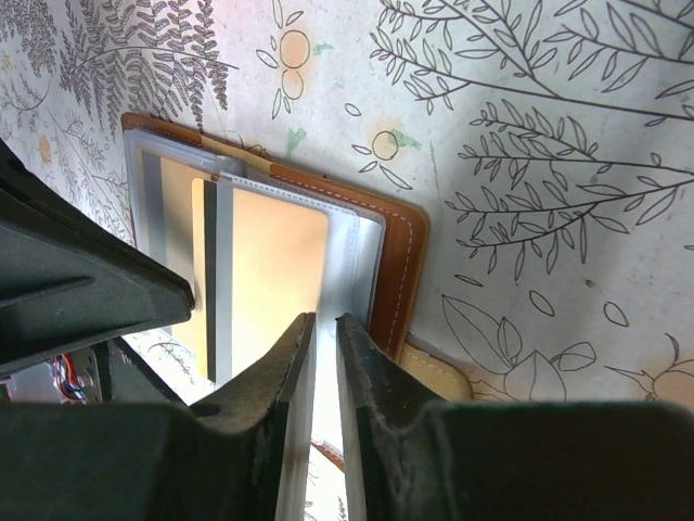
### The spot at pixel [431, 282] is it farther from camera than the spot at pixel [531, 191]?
Yes

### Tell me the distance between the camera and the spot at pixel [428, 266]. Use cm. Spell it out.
Thirteen centimetres

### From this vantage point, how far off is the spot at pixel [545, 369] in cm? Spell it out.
Twelve centimetres

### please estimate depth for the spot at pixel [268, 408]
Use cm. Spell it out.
Seven centimetres

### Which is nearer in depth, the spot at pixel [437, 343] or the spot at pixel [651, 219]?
The spot at pixel [651, 219]

